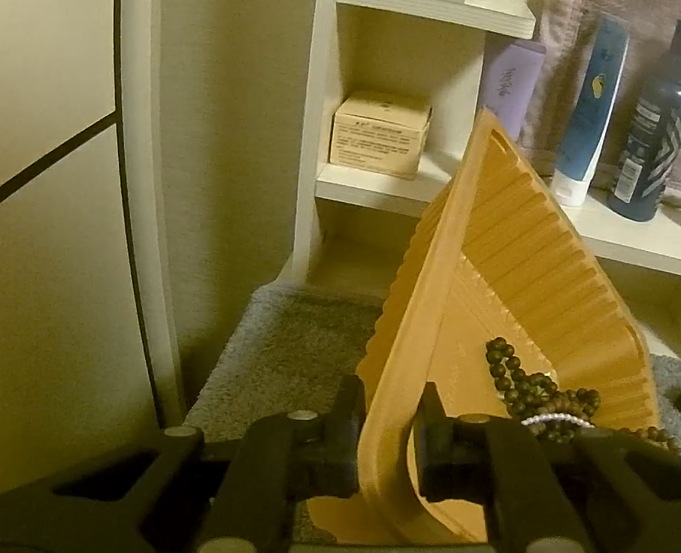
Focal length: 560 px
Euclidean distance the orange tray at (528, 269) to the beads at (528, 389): 0.077 metres
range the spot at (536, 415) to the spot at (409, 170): 0.187 metres
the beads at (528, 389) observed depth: 0.305 metres
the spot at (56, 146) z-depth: 0.353 metres
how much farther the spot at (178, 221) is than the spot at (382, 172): 0.152 metres
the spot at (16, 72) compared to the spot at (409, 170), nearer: the spot at (16, 72)
